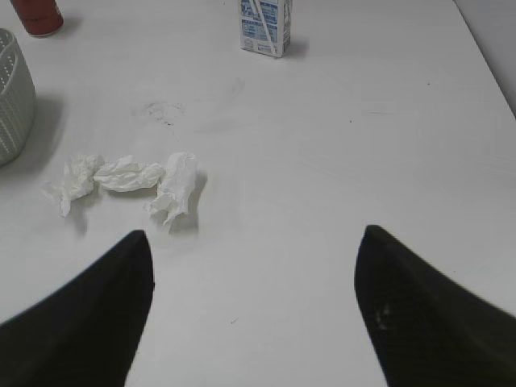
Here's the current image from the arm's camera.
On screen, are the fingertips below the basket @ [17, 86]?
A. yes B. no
A
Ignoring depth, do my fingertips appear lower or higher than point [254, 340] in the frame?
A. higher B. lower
A
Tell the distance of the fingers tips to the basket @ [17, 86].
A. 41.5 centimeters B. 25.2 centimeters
A
